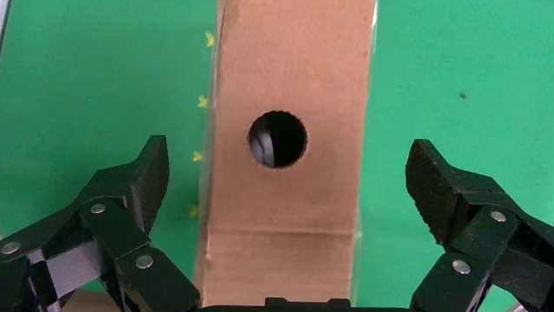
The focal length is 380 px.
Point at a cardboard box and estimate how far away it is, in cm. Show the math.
Location: (247, 227)
Opposite edges: (214, 103), (364, 116)
Apparent size = √((364 − 214)² + (116 − 103)²) = 151 px
True size ≈ 5.2 cm
Depth = focal length × true size / apparent size = 380 × 5.2 / 151 = 13.1 cm
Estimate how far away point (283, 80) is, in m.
0.130
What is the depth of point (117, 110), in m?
0.377
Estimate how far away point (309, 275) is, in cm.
13.2
